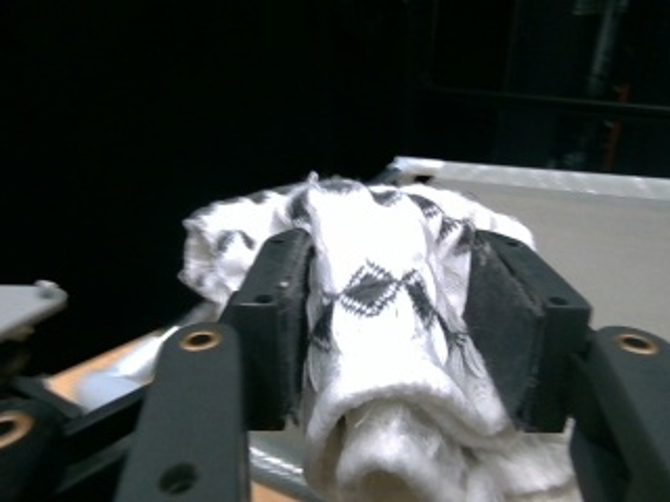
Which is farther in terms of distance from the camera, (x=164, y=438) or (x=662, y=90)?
(x=662, y=90)

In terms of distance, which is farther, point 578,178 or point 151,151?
point 151,151

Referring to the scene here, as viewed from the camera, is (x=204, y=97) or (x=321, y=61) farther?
(x=321, y=61)

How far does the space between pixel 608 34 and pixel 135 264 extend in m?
1.790

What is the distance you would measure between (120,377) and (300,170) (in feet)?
4.327

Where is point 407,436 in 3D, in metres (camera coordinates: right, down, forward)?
(0.013, 0.032, 0.078)

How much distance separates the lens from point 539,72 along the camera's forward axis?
137.4 centimetres

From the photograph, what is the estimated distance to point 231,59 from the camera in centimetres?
116.6

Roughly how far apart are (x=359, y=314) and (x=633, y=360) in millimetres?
46

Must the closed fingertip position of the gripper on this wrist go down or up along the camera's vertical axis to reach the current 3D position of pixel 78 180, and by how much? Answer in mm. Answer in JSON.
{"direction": "up", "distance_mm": 158}

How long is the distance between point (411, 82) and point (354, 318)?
1471 mm

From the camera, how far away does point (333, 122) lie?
1.445 metres

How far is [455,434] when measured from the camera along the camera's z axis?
8.2 cm

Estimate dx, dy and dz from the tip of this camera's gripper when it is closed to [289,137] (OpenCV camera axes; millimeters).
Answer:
(-146, -345, 1246)

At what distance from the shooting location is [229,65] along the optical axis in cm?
116.7

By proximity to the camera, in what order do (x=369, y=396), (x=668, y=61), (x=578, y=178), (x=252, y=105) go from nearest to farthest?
(x=369, y=396)
(x=578, y=178)
(x=252, y=105)
(x=668, y=61)

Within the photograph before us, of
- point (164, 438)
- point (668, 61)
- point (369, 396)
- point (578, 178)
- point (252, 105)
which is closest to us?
point (164, 438)

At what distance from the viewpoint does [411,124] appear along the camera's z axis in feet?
4.861

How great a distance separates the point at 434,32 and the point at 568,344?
149.6 cm

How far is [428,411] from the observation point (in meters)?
0.080

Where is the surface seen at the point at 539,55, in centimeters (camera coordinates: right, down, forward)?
(61.8, -59.3, 134.6)

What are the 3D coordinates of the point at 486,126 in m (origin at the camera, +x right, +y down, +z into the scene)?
(0.473, -0.388, 1.395)

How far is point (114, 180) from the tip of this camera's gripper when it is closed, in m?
1.080

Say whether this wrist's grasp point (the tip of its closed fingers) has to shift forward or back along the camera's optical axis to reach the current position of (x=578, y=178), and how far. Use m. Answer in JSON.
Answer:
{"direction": "forward", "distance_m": 0.176}

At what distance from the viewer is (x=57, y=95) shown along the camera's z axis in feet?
3.044

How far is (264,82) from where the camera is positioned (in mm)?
1249
